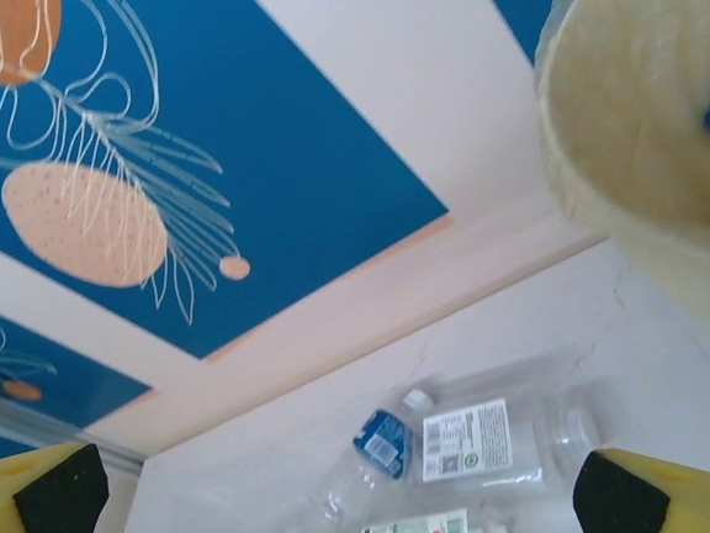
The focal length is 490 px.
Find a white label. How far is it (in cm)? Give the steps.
Pixel: (465, 441)
Edge pixels: (459, 409), (470, 474)
Apparent span = √((470 − 459)² + (474 − 409)²) = 66 px
True span ≈ 5.7 cm
Depth = focal length × true span ÷ apparent span = 490 × 5.7 ÷ 66 = 42.3 cm
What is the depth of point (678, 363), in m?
0.380
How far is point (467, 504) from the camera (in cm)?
37.7
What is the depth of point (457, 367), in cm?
53.1
